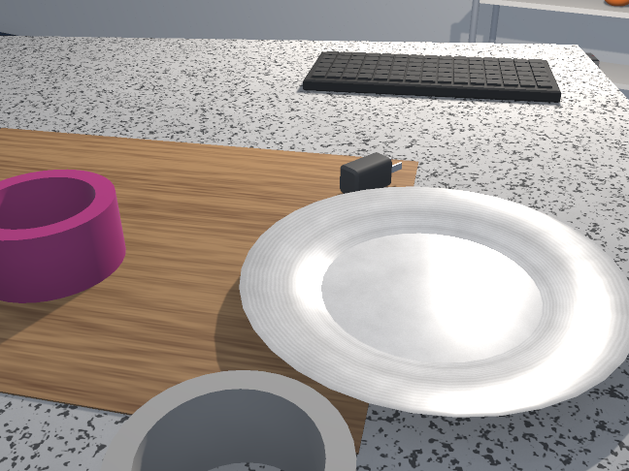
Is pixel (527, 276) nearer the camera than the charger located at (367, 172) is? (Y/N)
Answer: Y
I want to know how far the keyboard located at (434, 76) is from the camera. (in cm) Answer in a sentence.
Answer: The range from the camera to the keyboard located at (434, 76) is 78.2 centimetres.
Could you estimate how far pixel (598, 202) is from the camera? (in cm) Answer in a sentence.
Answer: The distance from the camera to pixel (598, 202) comes out to 53.8 centimetres.
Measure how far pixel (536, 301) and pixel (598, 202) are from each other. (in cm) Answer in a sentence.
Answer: Measured in 3D, the distance from pixel (536, 301) to pixel (598, 202) is 17.1 centimetres.
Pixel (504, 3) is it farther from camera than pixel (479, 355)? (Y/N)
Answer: Y
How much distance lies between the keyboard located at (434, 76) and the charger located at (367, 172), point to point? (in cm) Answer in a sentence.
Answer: The keyboard located at (434, 76) and the charger located at (367, 172) are 30.2 centimetres apart.
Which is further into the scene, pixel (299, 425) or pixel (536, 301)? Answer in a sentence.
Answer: In this photo, of pixel (299, 425) and pixel (536, 301), the more distant one is pixel (536, 301).
